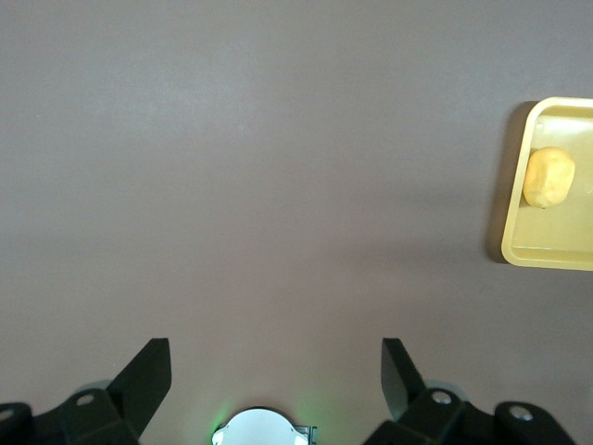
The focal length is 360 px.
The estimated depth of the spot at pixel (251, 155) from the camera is 58.7cm.
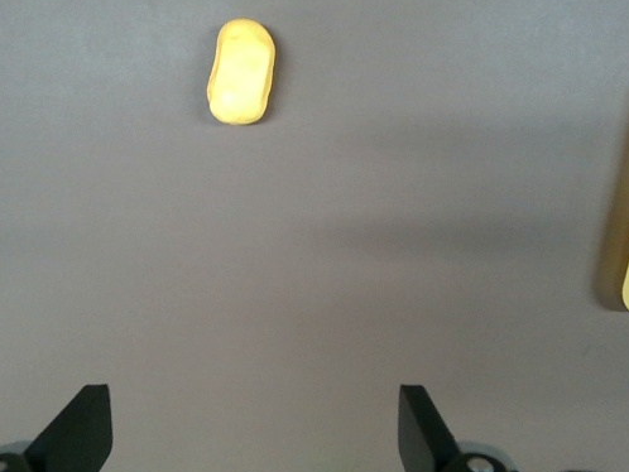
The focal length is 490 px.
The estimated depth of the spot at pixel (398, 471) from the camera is 60.7cm.
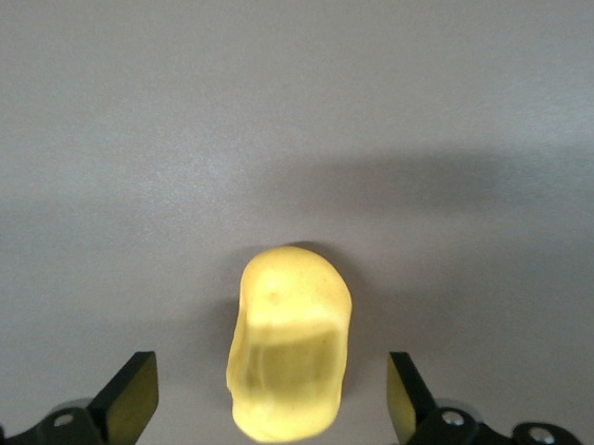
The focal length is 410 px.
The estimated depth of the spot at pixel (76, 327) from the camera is 22.5cm.
